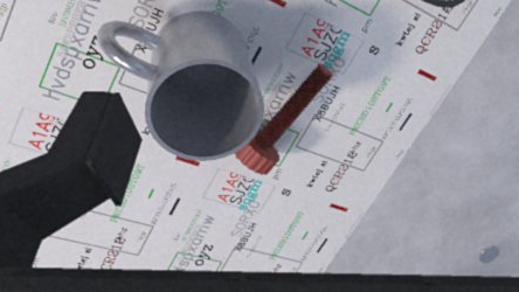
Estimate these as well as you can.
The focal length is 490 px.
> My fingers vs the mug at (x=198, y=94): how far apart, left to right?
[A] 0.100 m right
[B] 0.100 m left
B
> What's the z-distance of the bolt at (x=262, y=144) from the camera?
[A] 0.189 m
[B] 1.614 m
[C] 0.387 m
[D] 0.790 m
C
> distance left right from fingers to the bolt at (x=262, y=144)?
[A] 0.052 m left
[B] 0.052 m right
A
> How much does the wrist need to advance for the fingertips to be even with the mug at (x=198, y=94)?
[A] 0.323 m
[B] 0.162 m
B
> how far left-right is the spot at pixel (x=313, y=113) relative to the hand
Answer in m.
0.012 m left
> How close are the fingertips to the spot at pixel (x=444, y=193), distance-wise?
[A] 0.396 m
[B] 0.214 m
A
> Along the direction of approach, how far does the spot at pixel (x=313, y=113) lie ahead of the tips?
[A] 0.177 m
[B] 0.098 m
A
